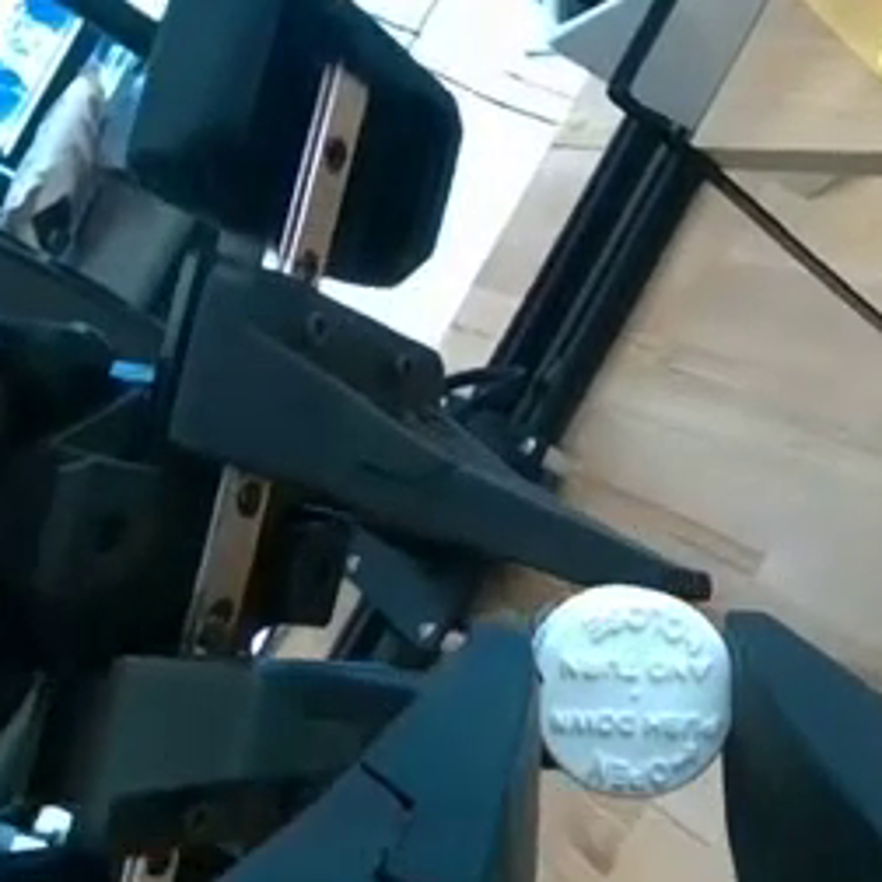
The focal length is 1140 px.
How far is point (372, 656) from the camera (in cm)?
61.9
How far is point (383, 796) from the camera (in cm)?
7.0
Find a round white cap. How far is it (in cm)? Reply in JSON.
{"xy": [628, 649], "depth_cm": 9.7}
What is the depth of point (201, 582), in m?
0.177
